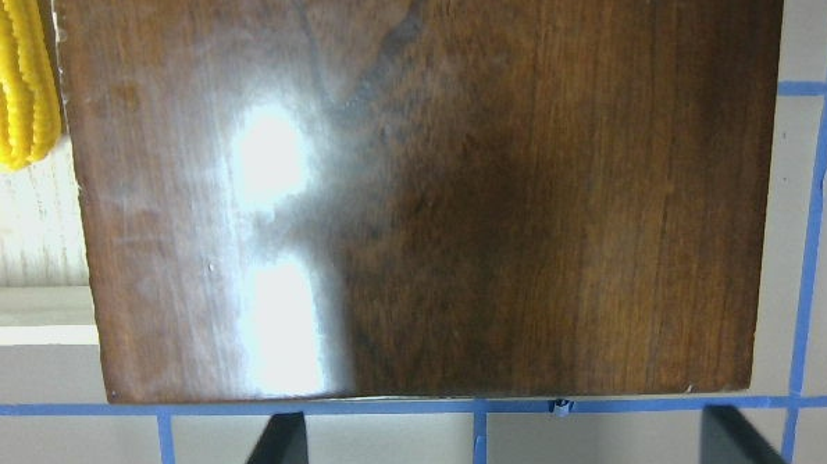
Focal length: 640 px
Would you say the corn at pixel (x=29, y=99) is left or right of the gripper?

Left.

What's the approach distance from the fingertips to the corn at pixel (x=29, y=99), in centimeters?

13.6 cm.

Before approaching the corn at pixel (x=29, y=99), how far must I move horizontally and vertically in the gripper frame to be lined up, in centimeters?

20.1 cm to the left, 8.4 cm up.

